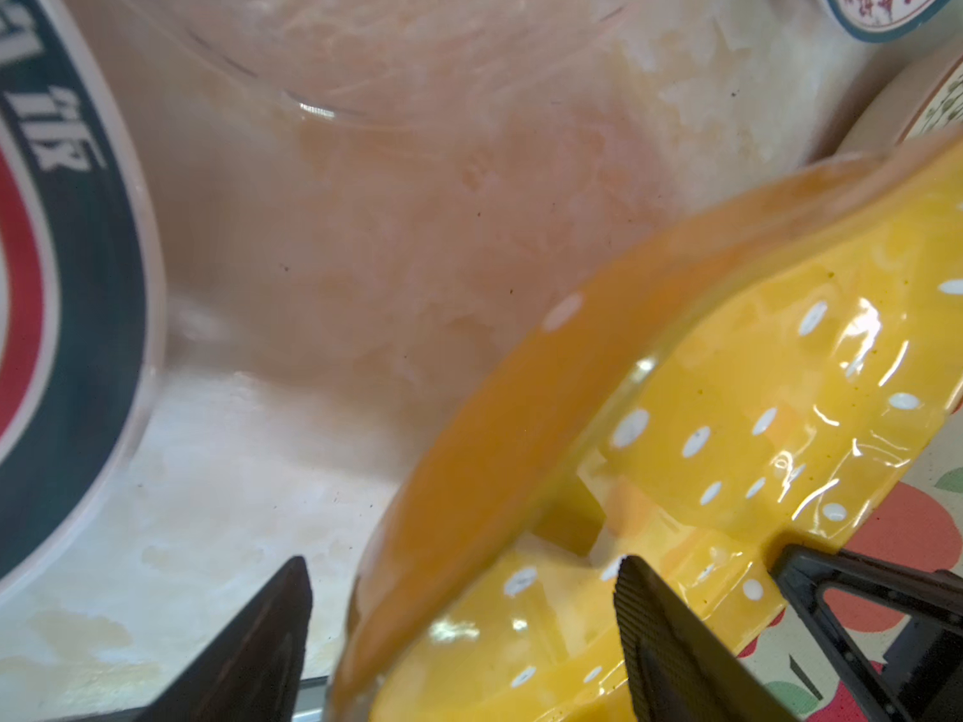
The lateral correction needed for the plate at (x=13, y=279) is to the left.
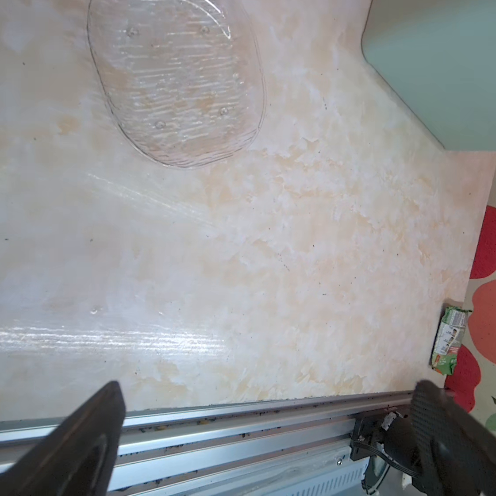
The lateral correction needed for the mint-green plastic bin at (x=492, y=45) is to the right.
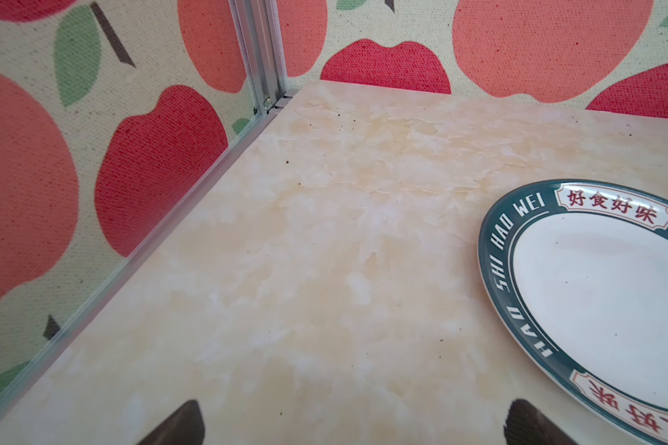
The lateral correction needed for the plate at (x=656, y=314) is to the right.
